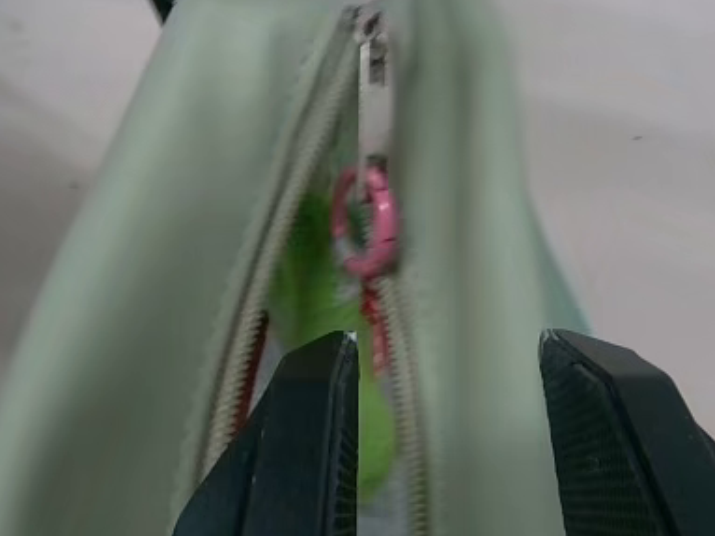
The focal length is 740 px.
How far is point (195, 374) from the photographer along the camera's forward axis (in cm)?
10.5

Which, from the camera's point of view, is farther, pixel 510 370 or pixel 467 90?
pixel 467 90

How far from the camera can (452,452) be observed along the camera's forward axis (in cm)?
10.5

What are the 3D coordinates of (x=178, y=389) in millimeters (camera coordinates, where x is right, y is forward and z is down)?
(-25, 104, 17)

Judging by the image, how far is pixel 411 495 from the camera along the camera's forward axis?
0.312ft

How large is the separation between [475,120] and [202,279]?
53 mm

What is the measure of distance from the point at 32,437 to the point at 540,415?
2.61 inches

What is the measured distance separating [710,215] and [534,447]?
0.939 feet

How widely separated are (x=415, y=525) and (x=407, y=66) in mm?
75

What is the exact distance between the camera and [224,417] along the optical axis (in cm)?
10.2

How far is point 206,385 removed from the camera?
0.104 meters

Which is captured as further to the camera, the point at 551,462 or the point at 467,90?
the point at 467,90

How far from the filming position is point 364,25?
0.410 ft

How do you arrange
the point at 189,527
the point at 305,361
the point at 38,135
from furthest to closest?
1. the point at 38,135
2. the point at 305,361
3. the point at 189,527

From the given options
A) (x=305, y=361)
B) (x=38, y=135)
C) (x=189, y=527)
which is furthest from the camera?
(x=38, y=135)

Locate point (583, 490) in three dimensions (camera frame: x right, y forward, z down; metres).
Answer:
(0.025, 0.080, 0.025)

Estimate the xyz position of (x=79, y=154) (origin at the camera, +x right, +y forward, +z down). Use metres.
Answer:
(-0.114, 0.305, -0.047)

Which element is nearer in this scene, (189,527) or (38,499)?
(189,527)

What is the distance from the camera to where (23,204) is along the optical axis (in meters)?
0.288

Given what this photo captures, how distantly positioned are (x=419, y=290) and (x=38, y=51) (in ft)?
0.941

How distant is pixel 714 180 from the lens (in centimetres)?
35.1

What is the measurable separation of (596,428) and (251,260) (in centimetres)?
5.6

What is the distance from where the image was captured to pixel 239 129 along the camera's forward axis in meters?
0.120
